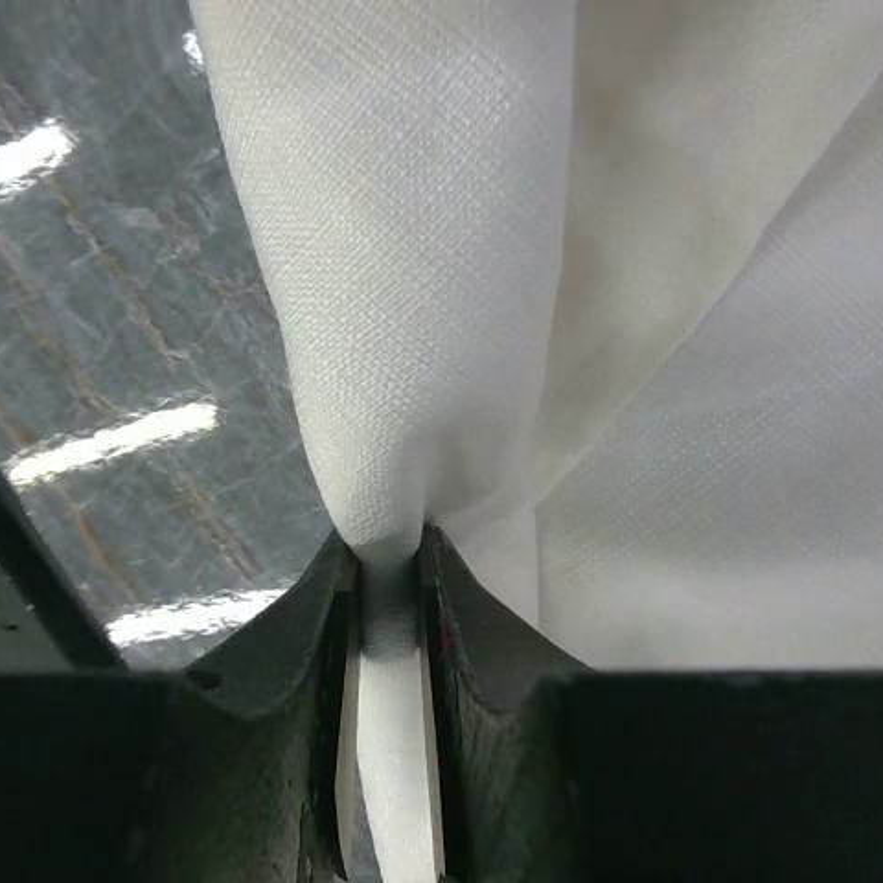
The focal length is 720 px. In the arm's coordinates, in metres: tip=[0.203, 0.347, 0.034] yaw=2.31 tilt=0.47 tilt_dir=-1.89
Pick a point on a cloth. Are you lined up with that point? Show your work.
Cloth: pixel (630, 275)
Where the gripper would land: (390, 543)
Offset right in the image ~ 0.041 m
Offset up in the image ~ 0.053 m
Image right, in the arm's axes = (cos(yaw), sin(yaw)) = (cos(2.31), sin(2.31)) = (-0.674, 0.739)
Image up, in the arm's axes = (-sin(yaw), cos(yaw)) = (-0.739, -0.674)
Move = offset right * image right + offset up * image up = 0.041 * (-0.674, 0.739) + 0.053 * (-0.739, -0.674) = (-0.067, -0.005) m
Target = tip + move = (0.203, 0.347) + (-0.067, -0.005) = (0.136, 0.342) m
Distance to move = sqrt((-0.067)**2 + (-0.005)**2) = 0.067 m
Lined up (within 0.02 m)? 0.067 >= 0.02, so no
